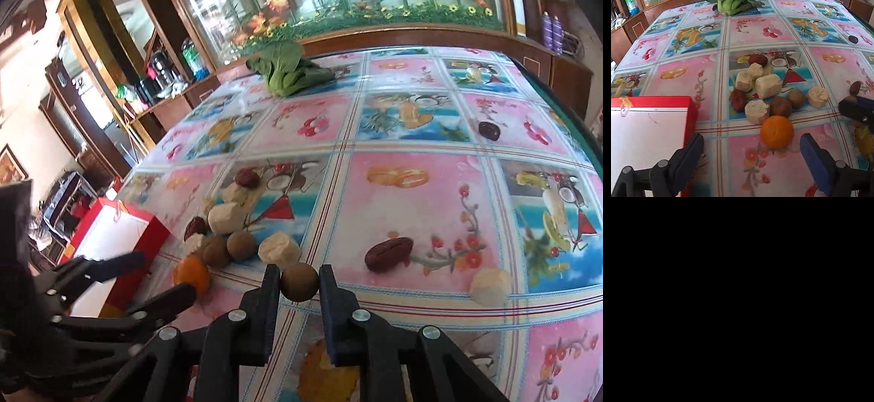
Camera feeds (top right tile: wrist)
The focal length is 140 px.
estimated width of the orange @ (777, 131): 3.2 centimetres.
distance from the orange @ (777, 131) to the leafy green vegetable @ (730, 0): 33.2 centimetres.
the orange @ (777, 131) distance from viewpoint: 12.1 centimetres.
